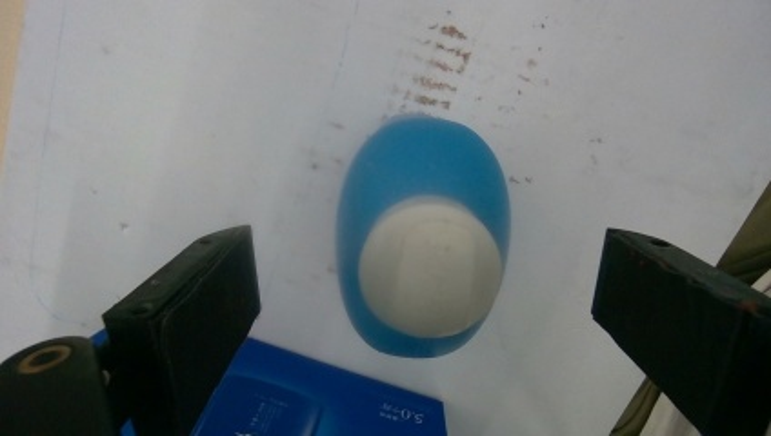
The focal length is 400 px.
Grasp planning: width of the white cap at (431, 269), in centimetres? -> Something like 3.2 cm.
